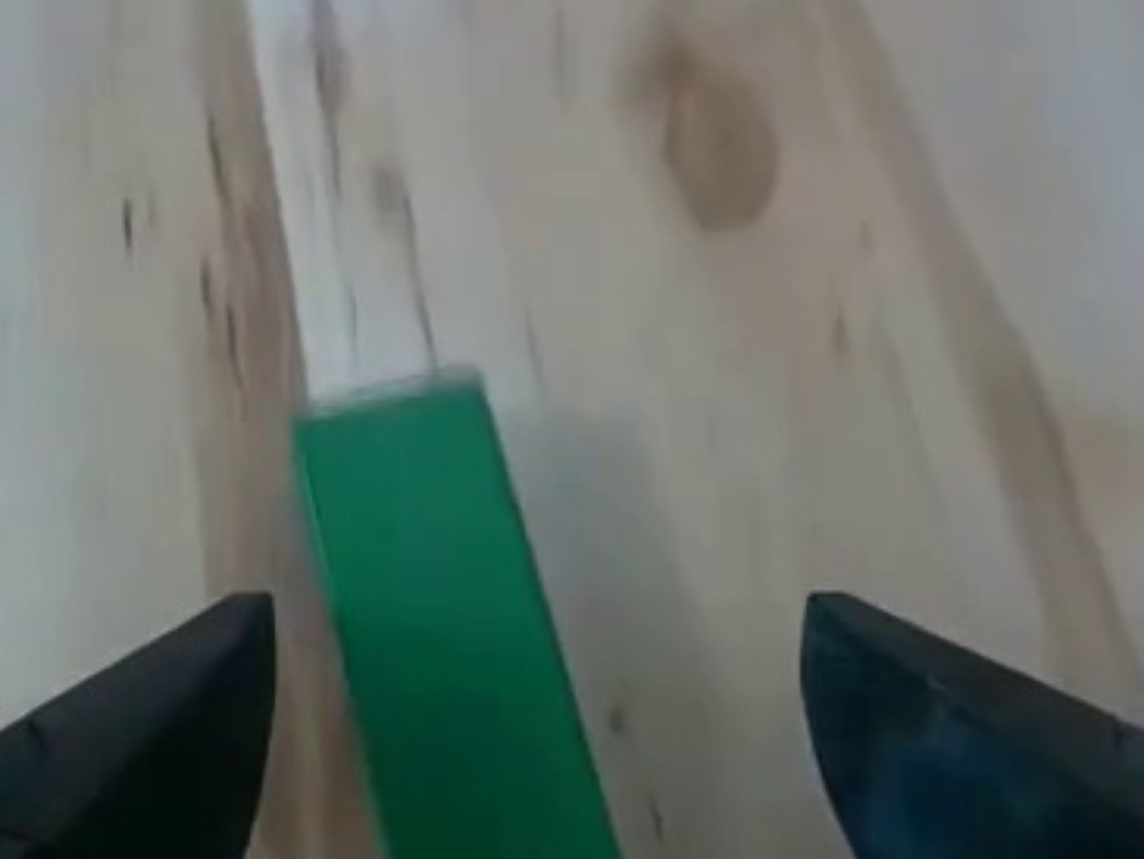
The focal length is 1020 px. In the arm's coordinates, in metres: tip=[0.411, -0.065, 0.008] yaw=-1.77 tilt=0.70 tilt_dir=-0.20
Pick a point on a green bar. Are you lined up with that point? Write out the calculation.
Green bar: at (445, 716)
Where the gripper would land if it went straight down: (549, 647)
Gap right in the picture ≈ -0.011 m
Gap up in the picture ≈ -0.007 m
Picture right, in the arm's axes = (cos(yaw), sin(yaw)) = (cos(-1.77), sin(-1.77)) = (-0.198, -0.980)
Picture up, in the arm's axes = (-sin(yaw), cos(yaw)) = (0.980, -0.198)
Move = gap right · picture right + gap up · picture up = -0.011 · (-0.198, -0.980) + (-0.007) · (0.980, -0.198) = (-0.005, 0.012) m
Goal = tip + move = (0.411, -0.065) + (-0.005, 0.012) = (0.406, -0.053) m
Distance to move = √((-0.005)² + 0.012²) = 0.013 m
Lined up (within 0.02 m)? 0.013 < 0.02, so yes
